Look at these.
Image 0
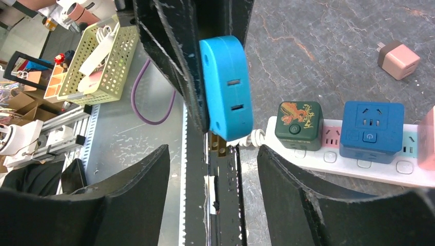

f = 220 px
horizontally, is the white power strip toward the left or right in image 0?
Right.
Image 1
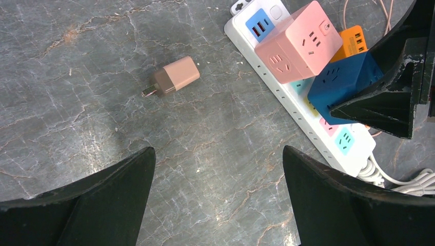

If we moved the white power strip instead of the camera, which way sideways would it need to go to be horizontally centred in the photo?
Left.
